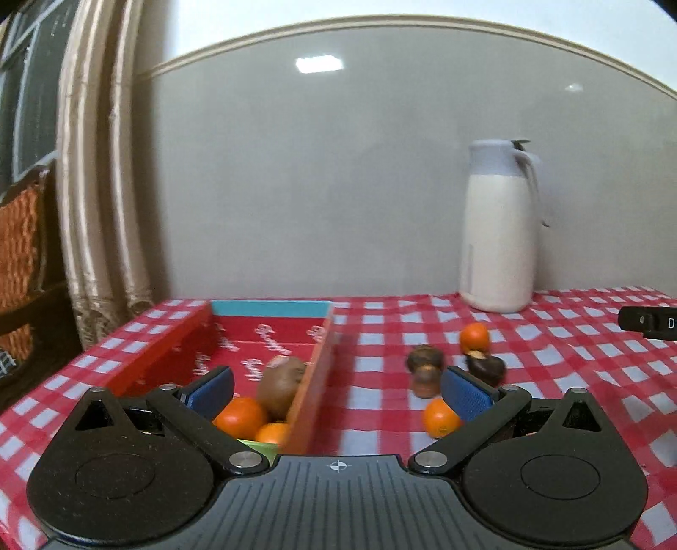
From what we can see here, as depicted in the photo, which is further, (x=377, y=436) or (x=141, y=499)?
(x=377, y=436)

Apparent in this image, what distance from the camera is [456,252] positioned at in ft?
1.845

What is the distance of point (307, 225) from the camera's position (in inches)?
23.07

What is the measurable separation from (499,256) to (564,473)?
17.07 inches

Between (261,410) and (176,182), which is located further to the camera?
(176,182)

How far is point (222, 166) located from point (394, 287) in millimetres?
418

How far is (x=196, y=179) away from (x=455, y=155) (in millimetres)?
513

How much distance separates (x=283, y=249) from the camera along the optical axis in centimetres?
60.5

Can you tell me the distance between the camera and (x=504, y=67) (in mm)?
437

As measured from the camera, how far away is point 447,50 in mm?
447

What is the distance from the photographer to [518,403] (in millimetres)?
81

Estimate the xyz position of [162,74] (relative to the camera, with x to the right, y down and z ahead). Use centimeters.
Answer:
(-40.5, -50.1, 51.7)

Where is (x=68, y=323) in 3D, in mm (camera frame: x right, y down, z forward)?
(-664, 78, 565)

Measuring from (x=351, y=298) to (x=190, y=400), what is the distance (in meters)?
0.472

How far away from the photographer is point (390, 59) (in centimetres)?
47.0

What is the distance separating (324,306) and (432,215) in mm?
299

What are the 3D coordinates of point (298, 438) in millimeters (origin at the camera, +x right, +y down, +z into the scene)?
(-26, 94, 188)

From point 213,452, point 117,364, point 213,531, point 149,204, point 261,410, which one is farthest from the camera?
point 149,204

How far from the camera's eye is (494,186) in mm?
403

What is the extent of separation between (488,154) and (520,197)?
79 mm

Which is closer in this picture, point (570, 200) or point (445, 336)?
point (445, 336)

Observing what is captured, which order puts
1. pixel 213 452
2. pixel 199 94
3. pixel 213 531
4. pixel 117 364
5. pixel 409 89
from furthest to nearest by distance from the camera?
pixel 199 94
pixel 409 89
pixel 117 364
pixel 213 452
pixel 213 531

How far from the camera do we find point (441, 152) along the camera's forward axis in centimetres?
51.3
